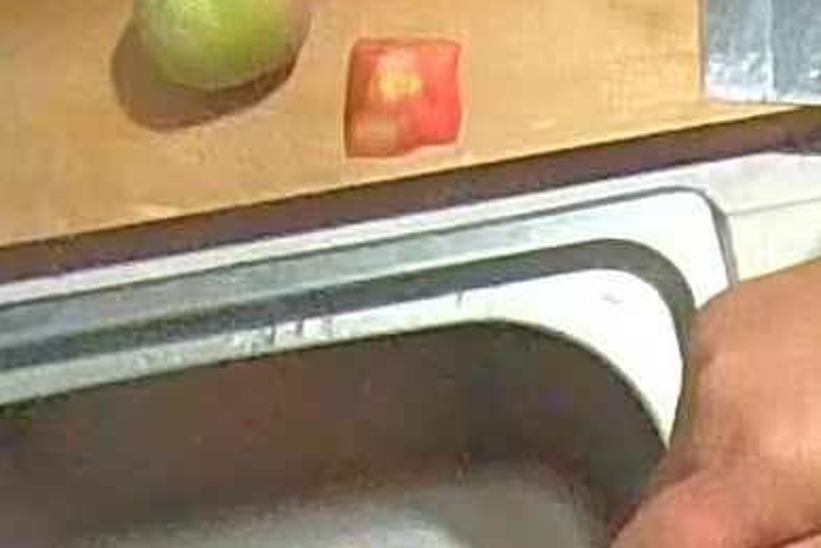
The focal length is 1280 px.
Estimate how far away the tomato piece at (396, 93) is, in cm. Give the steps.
Opposite edges: (392, 38), (392, 160)
Real span ~ 4.3 cm
Apparent span = 160 - 38 = 122 px
Depth = focal length * real span / apparent span = 1280 * 4.3 / 122 = 45.1 cm
